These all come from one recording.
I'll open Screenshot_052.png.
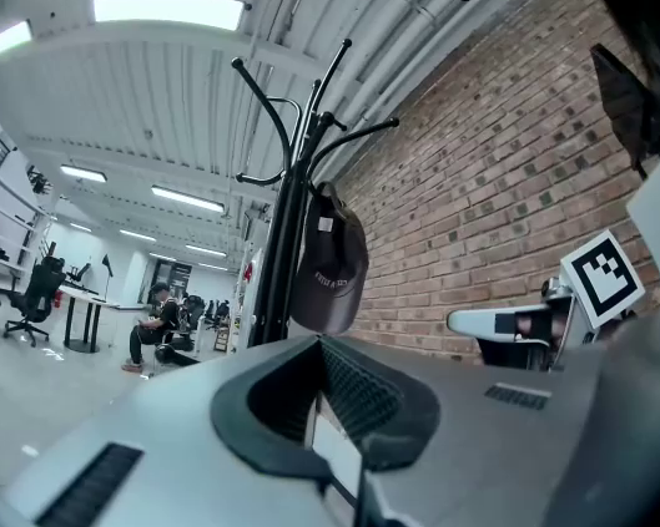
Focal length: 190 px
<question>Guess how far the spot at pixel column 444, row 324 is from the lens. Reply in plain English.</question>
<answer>The camera depth at the spot at pixel column 444, row 324 is 65 cm.</answer>
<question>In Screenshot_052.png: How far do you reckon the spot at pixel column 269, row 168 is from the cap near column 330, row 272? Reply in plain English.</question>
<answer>The 3D distance between the spot at pixel column 269, row 168 and the cap near column 330, row 272 comes to 261 cm.</answer>
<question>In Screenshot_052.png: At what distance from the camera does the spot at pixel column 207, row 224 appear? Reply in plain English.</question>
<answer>As far as I can tell, the spot at pixel column 207, row 224 is 338 cm from the camera.</answer>
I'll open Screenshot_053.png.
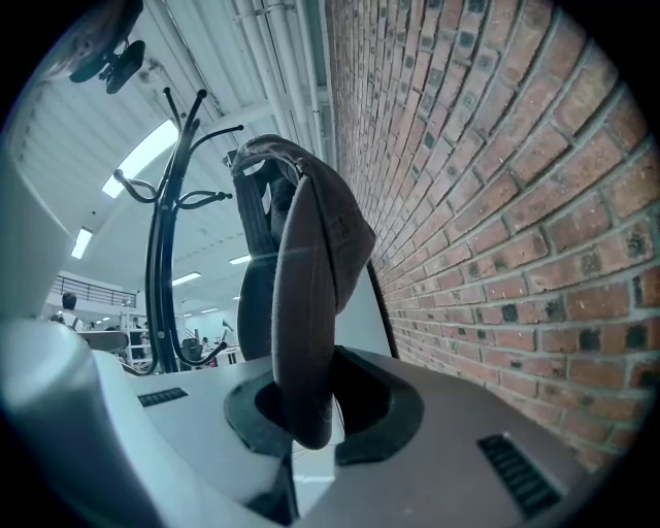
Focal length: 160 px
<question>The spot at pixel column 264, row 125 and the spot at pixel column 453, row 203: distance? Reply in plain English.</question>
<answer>The distance of the spot at pixel column 264, row 125 from the spot at pixel column 453, row 203 is about 195 cm.</answer>
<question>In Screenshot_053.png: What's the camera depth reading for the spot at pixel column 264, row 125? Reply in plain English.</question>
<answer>The spot at pixel column 264, row 125 has a depth from the camera of 130 cm.</answer>
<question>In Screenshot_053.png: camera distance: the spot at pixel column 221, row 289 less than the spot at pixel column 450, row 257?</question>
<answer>No</answer>
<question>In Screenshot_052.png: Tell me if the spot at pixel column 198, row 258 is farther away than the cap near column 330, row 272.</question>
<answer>Yes</answer>
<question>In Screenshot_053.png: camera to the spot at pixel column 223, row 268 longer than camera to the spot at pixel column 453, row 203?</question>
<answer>Yes</answer>
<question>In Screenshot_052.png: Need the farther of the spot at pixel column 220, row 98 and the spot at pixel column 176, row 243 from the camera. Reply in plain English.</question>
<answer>Of the spot at pixel column 220, row 98 and the spot at pixel column 176, row 243, the one sitting further away is the spot at pixel column 176, row 243.</answer>
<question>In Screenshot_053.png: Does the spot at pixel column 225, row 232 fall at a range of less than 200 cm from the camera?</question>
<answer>No</answer>
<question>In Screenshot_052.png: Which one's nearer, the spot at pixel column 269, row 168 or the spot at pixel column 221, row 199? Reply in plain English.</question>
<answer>In the comparison between the spot at pixel column 269, row 168 and the spot at pixel column 221, row 199, the closer to the camera is the spot at pixel column 269, row 168.</answer>
